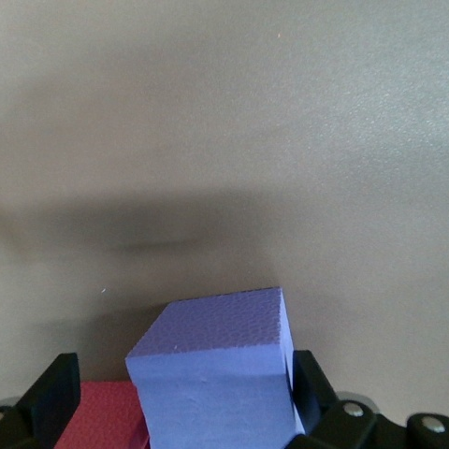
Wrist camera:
Would light from a torch held at the purple cube located at (217,374) have to travel right or left across the picture to reach the red cube located at (100,416)?
left
From the camera's view, to catch the red cube located at (100,416) before it topples sideways into the purple cube located at (217,374), put the support on its right or left side?
right
